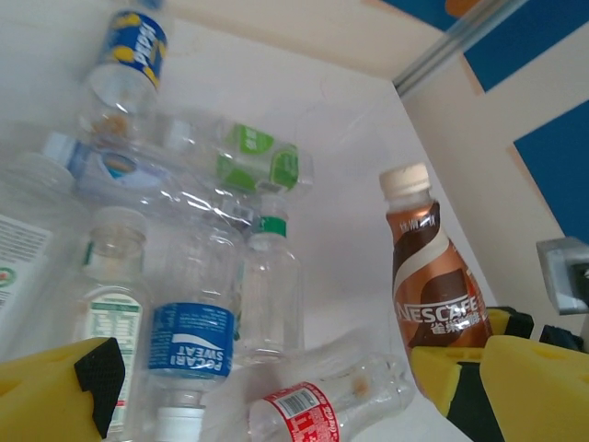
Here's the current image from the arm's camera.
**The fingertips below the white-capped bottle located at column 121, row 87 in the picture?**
yes

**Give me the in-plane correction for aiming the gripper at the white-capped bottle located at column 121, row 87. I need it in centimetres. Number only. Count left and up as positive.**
(15.1, 4.2)

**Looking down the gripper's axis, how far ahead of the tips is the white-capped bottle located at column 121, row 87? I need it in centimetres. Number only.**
25.6

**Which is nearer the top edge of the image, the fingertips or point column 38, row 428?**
the fingertips

